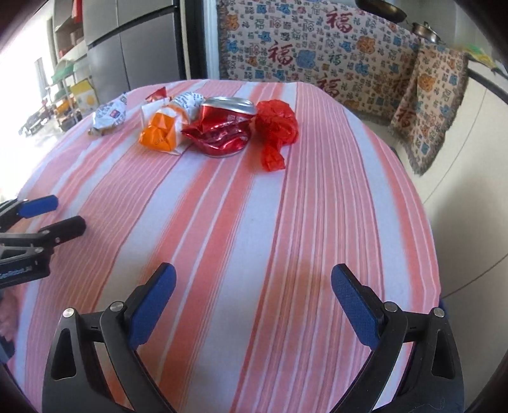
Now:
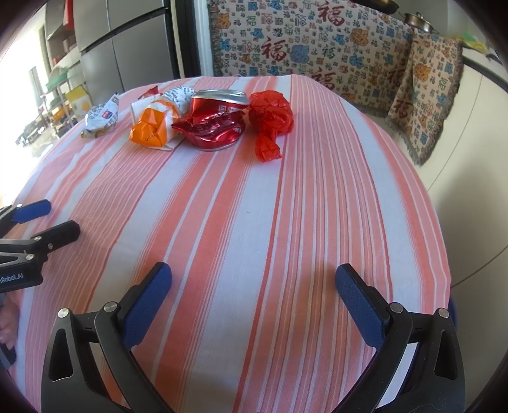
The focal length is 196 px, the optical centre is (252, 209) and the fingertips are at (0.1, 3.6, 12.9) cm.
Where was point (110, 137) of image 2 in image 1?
[118, 136]
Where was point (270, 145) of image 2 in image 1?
[275, 156]
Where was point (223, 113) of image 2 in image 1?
[232, 123]
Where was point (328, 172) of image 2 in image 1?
[329, 182]
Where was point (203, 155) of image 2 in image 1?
[210, 161]
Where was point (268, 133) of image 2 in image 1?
[274, 143]
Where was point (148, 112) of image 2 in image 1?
[158, 116]
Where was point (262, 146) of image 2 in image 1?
[267, 157]
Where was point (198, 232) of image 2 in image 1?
[205, 237]
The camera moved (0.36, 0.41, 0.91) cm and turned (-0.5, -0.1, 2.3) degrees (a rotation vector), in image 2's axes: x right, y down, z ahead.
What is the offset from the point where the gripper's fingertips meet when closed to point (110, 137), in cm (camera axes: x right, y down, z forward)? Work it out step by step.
Same point in image 1: (118, 136)
Lens distortion: too large to triangulate
Depth ~ 21.6 cm
Right of the camera ~ -20.8 cm
Down from the camera ~ -10.6 cm
Offset = (right, down, depth) - fingertips = (-20.8, -10.6, 21.6) - (0.1, 3.6, 12.9) = (-20.9, -14.2, 8.7) cm
Would the fingertips close on that exact spot? no
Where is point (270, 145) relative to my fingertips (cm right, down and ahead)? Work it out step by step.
Same point in image 1: (275, 156)
Lens distortion: small
Corrected for the turn = (275, 156) rotated by (0.5, 0.1, -2.3) degrees = (273, 153)
Disparity in y = 153 - 145 = 8 px, too small to triangulate
Depth ~ 15.8 cm
Right of the camera ~ 1.5 cm
Down from the camera ~ -5.4 cm
Offset = (right, down, depth) - fingertips = (1.5, -5.4, 15.8) - (0.1, 3.6, 12.9) = (1.4, -9.0, 2.9) cm
Would the fingertips close on that exact spot? no
